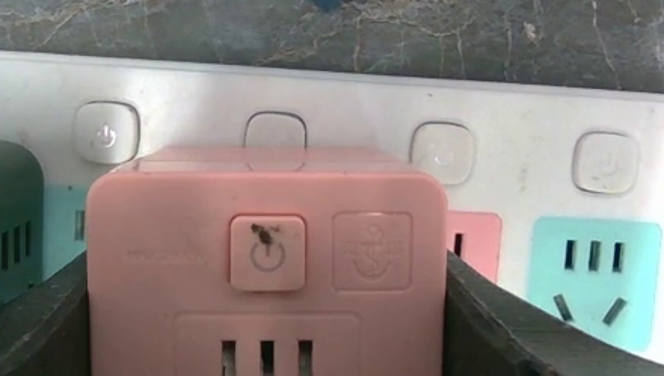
Find which of point (461, 239) and point (406, 219) lies farther from the camera. Answer in JSON.
=> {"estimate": "point (461, 239)"}
Is point (53, 249) nearer to the point the photo was taken from than point (438, 284)? Answer in JSON.
=> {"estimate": false}
Is the separation between point (426, 245) and the camera under 5 centimeters? Answer in JSON.
=> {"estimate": false}
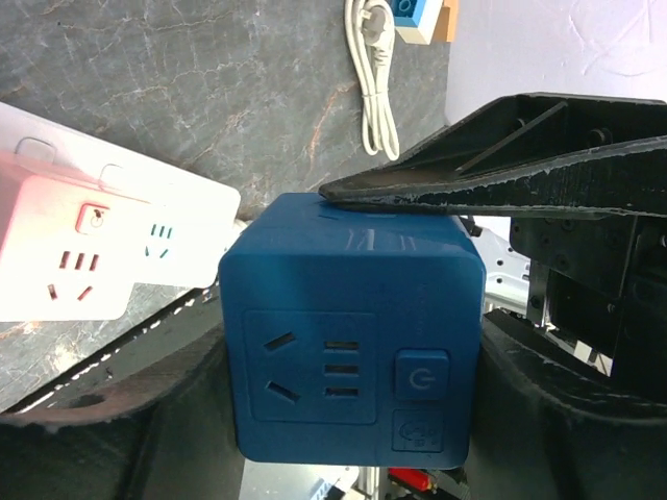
Find which of point (561, 81) and point (582, 121) lies farther from the camera. Answer in JSON.
=> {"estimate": "point (561, 81)"}
Is point (170, 35) nearer to the point the photo was taken from than point (152, 292)? Answer in JSON.
=> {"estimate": true}
Is the separation between point (327, 390) and the camera under 20 centimeters? Answer in JSON.
=> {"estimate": true}
